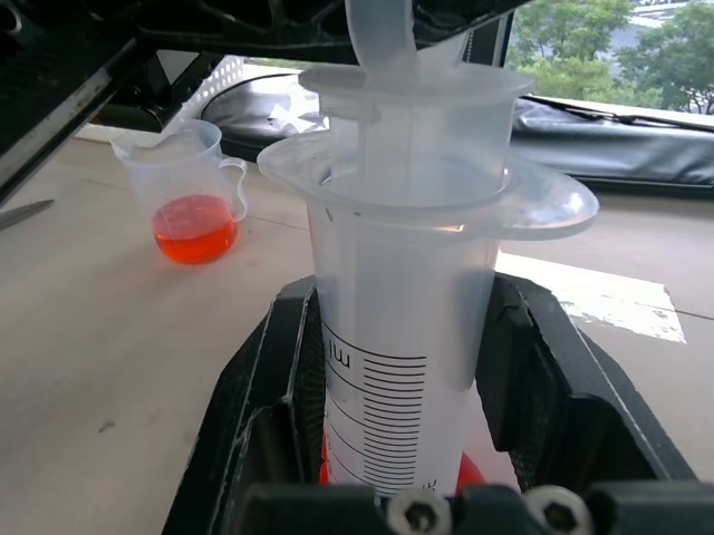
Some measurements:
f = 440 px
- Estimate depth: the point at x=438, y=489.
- The camera is 4.0 inches from the point at x=438, y=489.
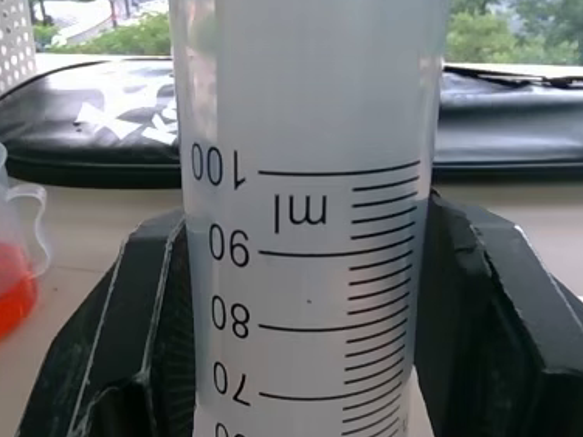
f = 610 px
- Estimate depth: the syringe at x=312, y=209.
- The camera is 3.0 inches from the syringe at x=312, y=209.
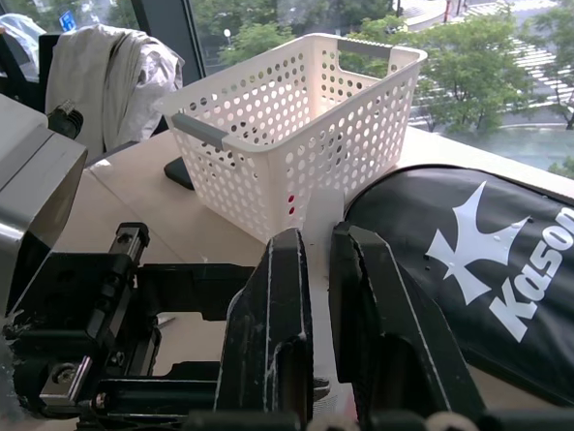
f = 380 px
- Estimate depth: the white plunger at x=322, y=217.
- The camera is 3.6 inches from the white plunger at x=322, y=217.
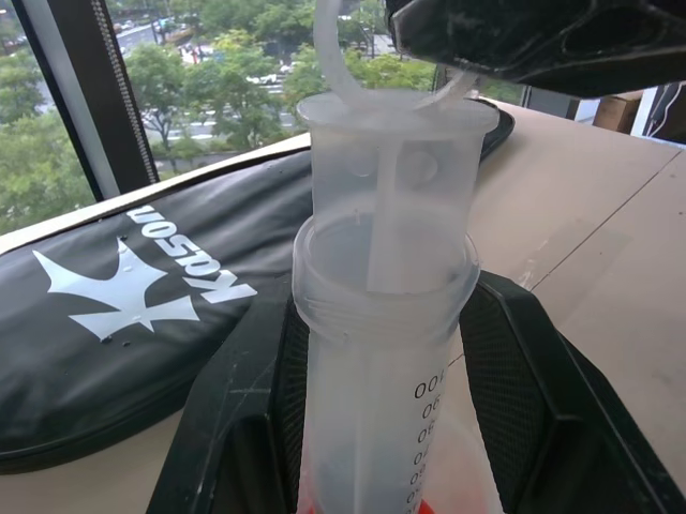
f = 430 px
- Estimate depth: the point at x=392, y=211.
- The camera is 3.0 inches from the point at x=392, y=211.
